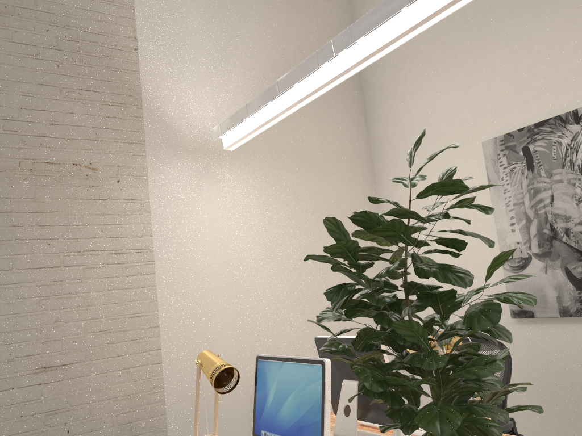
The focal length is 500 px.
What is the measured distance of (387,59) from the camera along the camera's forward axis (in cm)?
416

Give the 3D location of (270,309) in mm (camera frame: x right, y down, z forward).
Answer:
(-140, 584, 3502)

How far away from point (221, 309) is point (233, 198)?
0.76 m

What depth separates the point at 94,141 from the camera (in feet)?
9.88

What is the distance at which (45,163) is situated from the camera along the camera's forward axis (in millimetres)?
2837

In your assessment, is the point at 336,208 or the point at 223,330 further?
the point at 336,208

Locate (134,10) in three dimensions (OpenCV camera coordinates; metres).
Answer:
(-1.02, -1.42, 3.31)

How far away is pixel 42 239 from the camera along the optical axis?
9.05 ft

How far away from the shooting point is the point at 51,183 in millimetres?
2835

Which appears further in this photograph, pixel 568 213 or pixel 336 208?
pixel 336 208

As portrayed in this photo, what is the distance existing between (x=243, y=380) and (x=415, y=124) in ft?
7.54

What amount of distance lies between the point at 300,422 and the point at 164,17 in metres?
2.81

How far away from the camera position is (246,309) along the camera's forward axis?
3.39 m

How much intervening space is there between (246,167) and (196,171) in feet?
1.29

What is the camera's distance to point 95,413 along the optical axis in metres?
2.76

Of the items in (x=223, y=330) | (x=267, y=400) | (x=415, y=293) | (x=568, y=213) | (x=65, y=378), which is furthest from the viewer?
(x=223, y=330)

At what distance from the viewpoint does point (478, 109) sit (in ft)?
11.4

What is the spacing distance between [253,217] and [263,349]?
35.8 inches

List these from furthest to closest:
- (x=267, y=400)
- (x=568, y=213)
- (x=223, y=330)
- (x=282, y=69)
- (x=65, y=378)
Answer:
1. (x=282, y=69)
2. (x=223, y=330)
3. (x=568, y=213)
4. (x=65, y=378)
5. (x=267, y=400)

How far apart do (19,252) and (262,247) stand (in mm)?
1515

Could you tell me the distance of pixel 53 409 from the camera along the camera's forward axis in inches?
104

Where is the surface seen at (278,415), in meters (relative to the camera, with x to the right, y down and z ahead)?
(-0.05, 0.73, 1.93)
